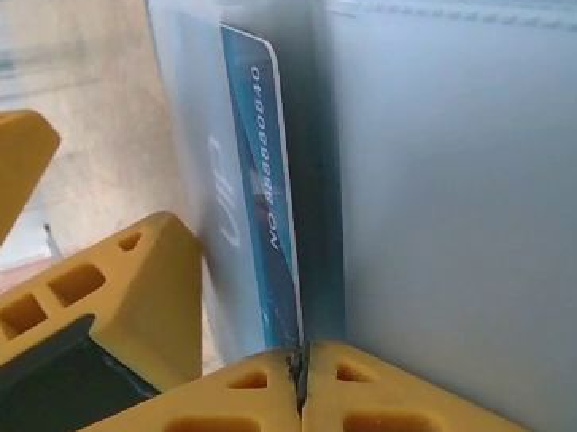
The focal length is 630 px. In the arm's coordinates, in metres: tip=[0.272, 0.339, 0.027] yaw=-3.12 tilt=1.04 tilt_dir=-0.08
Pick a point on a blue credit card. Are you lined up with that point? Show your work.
Blue credit card: at (258, 202)
Spot straight below the gripper: (372, 348)
Error right in the picture ≈ -0.024 m
Error up in the picture ≈ 0.018 m
Picture right, in the arm's axes = (cos(yaw), sin(yaw)) = (cos(-3.12), sin(-3.12)) = (-1.000, -0.022)
Picture up, in the arm's axes = (-sin(yaw), cos(yaw)) = (0.022, -1.000)
Move = error right * picture right + error up * picture up = -0.024 * (-1.000, -0.022) + 0.018 * (0.022, -1.000) = (0.024, -0.017) m
Goal = tip + move = (0.272, 0.339) + (0.024, -0.017) = (0.296, 0.322) m
Length of the move = sqrt(0.024^2 + (-0.017)^2) = 0.029 m
Lined up (within 0.02 m)? 0.029 >= 0.02, so no
